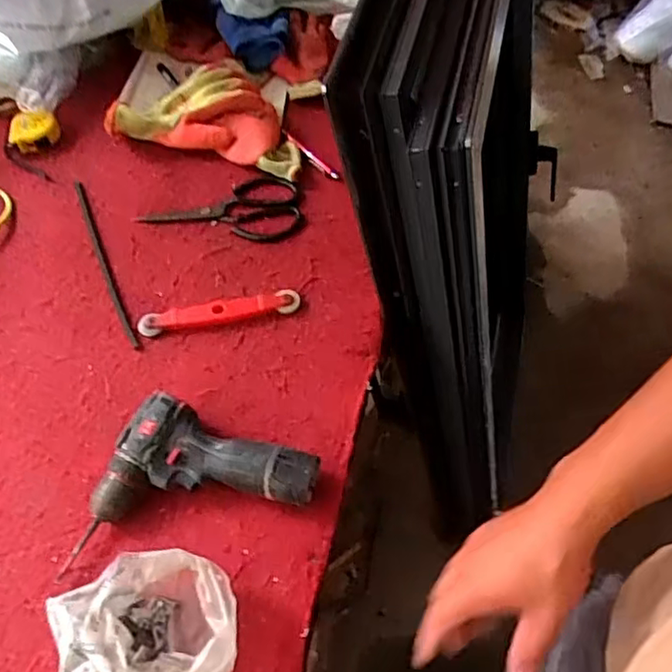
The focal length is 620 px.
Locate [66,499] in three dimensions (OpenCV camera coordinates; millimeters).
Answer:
(-284, 172, 648)

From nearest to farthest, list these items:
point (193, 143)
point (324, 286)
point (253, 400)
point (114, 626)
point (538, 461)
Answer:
point (114, 626)
point (253, 400)
point (324, 286)
point (193, 143)
point (538, 461)

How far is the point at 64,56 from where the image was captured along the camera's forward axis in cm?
102.7

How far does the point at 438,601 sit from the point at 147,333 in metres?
0.458

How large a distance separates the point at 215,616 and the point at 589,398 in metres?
1.766

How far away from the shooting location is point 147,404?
648 mm

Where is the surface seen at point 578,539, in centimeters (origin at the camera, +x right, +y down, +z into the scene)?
(18.6, 15.6, 47.3)

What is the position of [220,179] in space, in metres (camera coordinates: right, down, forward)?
(-0.173, -0.234, 0.923)

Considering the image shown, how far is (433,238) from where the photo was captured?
67.7 centimetres

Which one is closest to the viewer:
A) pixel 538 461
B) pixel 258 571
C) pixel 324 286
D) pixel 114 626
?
pixel 114 626

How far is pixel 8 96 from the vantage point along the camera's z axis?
39.55 inches

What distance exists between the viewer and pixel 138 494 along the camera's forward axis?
618mm

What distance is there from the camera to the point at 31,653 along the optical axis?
569mm

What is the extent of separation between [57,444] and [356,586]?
0.871 m

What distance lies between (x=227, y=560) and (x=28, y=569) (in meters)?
0.198

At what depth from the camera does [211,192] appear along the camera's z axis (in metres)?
0.899

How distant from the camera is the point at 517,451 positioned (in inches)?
80.43

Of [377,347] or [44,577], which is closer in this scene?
[44,577]

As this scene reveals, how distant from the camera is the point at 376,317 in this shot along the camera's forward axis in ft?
2.463

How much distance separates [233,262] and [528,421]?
1465 millimetres

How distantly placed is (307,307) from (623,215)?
5.695 feet

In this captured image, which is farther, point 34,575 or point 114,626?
point 34,575

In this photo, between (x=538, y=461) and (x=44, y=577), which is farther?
(x=538, y=461)
